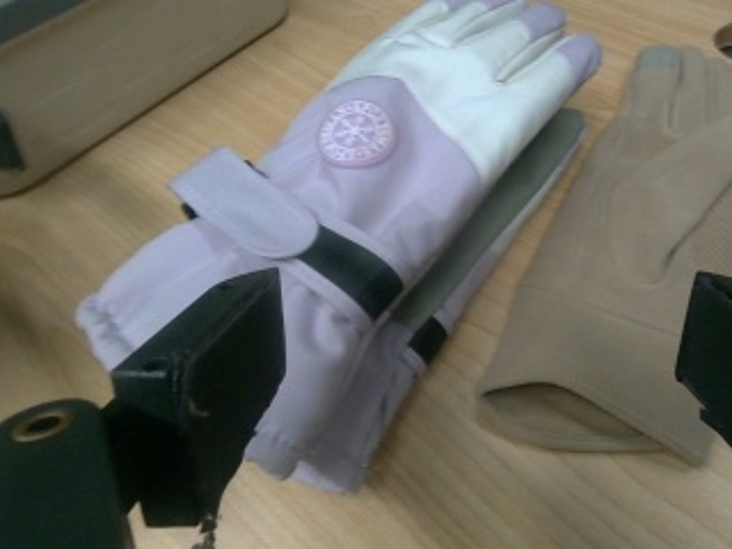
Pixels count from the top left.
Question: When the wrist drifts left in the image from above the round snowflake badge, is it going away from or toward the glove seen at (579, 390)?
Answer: away from

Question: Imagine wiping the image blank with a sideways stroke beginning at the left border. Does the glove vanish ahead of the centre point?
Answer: no

